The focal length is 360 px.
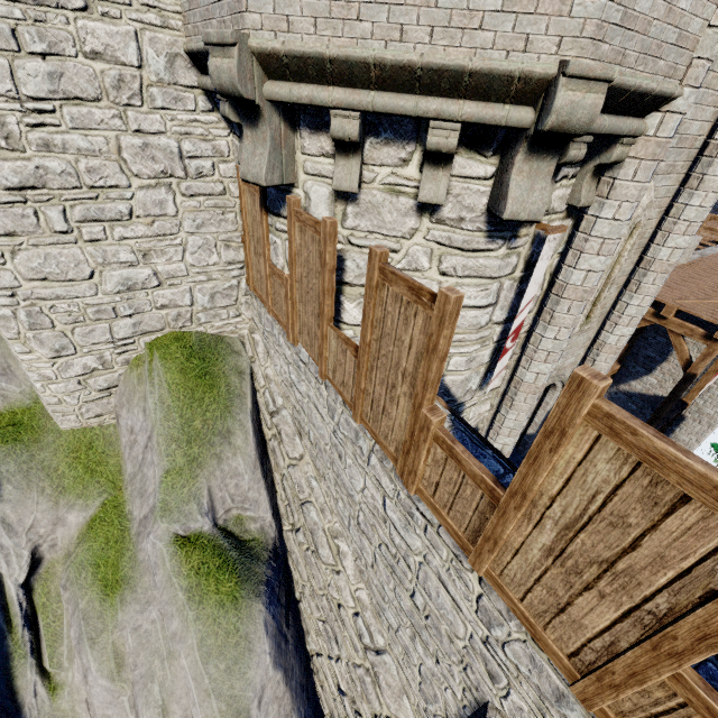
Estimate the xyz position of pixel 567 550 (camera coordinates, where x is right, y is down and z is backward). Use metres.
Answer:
(1.37, 1.26, -2.36)

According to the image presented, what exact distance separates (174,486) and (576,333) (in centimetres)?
845

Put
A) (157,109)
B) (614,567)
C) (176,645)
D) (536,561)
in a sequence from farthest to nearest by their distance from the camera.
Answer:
(176,645) → (157,109) → (536,561) → (614,567)

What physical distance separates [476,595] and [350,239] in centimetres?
436

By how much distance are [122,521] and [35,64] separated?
23.3 ft

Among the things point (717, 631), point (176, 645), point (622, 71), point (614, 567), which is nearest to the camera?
point (717, 631)

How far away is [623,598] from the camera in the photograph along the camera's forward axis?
211cm

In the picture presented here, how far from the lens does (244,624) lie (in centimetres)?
628

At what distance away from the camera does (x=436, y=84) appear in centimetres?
350

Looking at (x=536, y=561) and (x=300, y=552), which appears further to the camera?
(x=300, y=552)

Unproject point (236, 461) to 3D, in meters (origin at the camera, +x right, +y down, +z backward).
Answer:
(-2.43, 2.03, -7.09)

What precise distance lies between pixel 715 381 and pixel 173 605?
1797cm

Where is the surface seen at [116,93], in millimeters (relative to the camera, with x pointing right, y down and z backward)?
(-3306, -3612, -4887)

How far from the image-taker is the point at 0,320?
224 inches

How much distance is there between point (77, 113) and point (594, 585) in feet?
24.5

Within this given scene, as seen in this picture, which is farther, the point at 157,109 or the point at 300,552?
the point at 300,552

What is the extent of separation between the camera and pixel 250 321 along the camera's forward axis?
7.91 metres

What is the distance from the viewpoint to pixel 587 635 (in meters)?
2.40

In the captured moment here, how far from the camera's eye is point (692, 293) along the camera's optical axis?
11.2m

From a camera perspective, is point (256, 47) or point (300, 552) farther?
point (300, 552)

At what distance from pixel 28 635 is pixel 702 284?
19.8 metres

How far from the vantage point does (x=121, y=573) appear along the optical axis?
655 centimetres

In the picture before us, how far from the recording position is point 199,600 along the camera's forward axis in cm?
604
